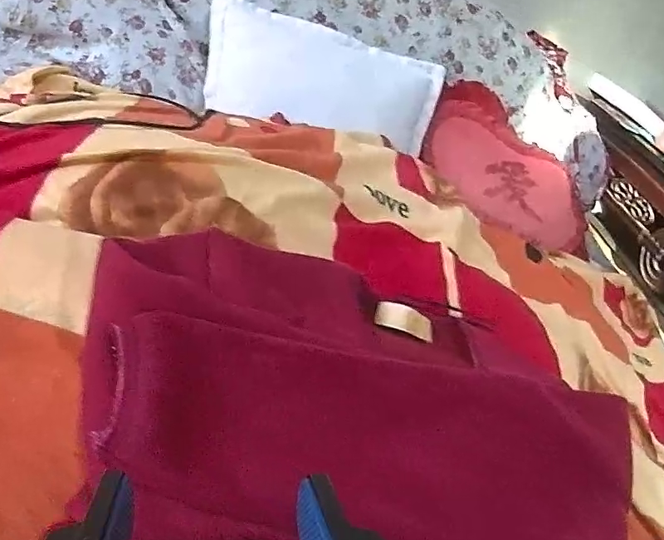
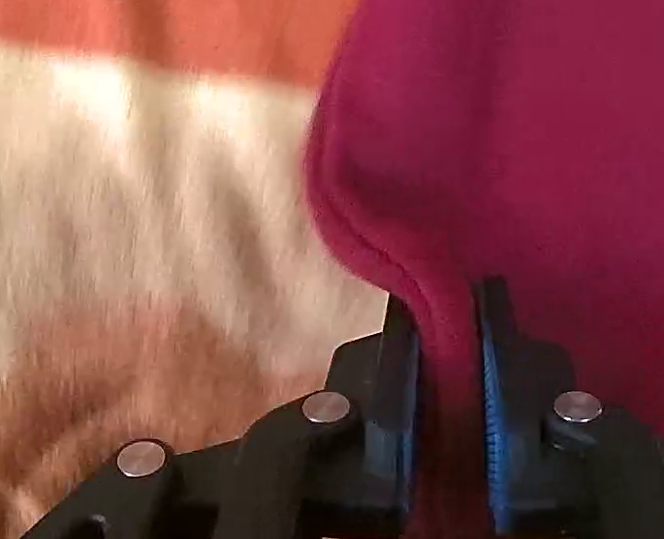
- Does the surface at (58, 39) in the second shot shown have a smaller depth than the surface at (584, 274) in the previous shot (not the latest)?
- Yes
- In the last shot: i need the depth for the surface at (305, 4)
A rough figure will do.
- 16cm
